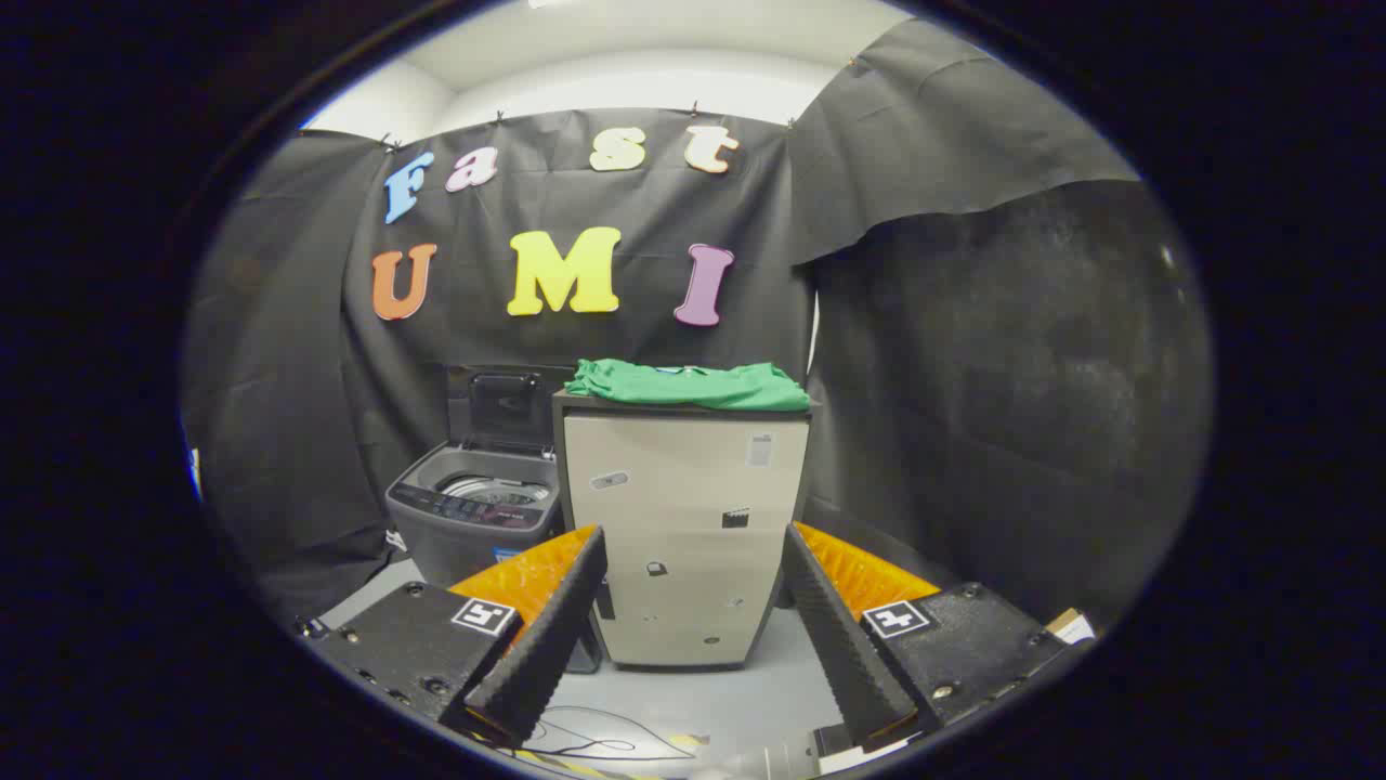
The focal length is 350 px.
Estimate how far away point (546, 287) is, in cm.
95.5
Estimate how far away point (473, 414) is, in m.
0.730
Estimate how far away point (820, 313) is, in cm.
99.7
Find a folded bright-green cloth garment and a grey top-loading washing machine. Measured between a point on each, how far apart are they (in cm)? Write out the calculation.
Folded bright-green cloth garment: at (687, 384), depth ≈ 54.0 cm
Grey top-loading washing machine: at (476, 515), depth ≈ 45.9 cm
Gap in the image plane ≈ 43.4 cm
Depth gap = 54.0 - 45.9 = 8.1 cm
Straight-line distance = sqrt(gap in the image plane^2 + depth gap^2) = sqrt(43.4^2 + 8.1^2) = 44.1 cm
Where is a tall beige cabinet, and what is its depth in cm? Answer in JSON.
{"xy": [684, 530], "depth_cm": 48.7}
